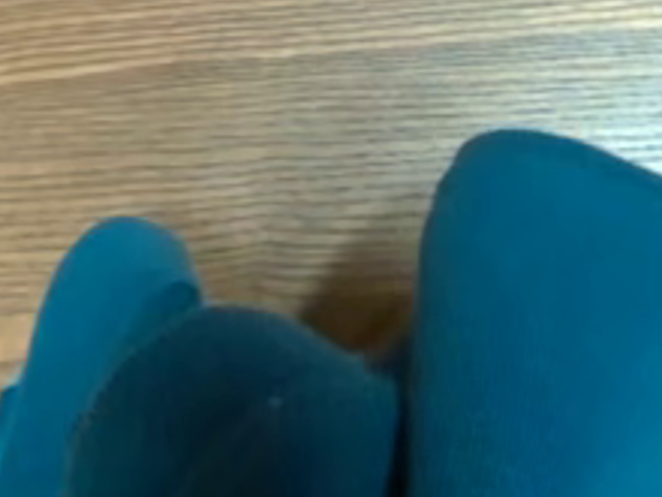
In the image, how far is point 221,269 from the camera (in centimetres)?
35.6

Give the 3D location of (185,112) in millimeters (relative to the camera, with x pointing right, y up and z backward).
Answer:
(-53, 49, -363)

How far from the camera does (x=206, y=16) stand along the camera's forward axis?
1.198ft

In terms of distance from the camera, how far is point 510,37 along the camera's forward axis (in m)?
0.352

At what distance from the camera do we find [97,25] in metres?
0.369

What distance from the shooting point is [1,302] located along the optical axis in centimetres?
36.4

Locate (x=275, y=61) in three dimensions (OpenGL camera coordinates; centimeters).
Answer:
(-2.0, 6.8, -36.1)

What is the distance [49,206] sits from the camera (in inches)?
14.37

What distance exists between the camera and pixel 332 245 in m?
0.353

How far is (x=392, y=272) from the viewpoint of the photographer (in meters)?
0.349

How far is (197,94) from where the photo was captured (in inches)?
14.28

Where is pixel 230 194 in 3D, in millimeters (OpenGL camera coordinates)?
(-36, 19, -358)
